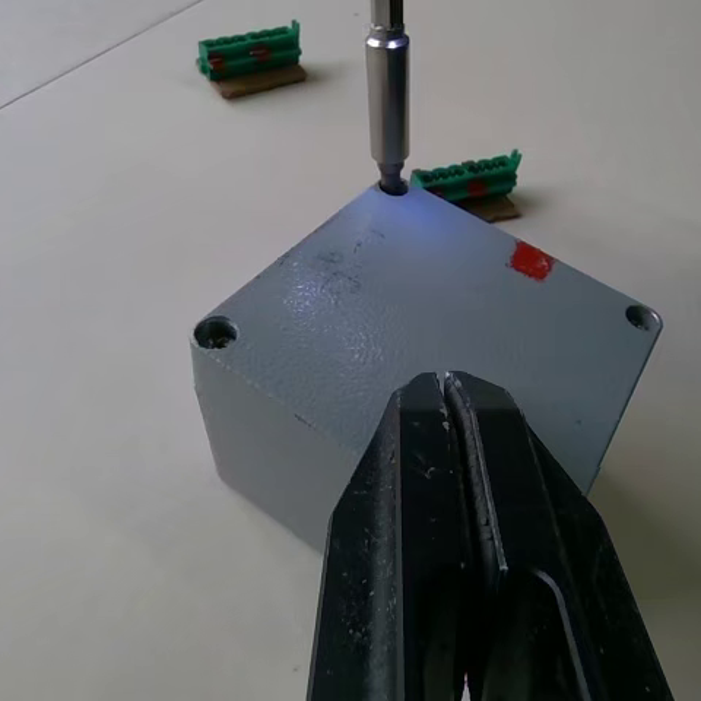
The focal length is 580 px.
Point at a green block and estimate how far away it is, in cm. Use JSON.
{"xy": [491, 175], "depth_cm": 22.0}
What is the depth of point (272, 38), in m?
0.25
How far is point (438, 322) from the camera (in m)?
0.12
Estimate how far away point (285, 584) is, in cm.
13.3
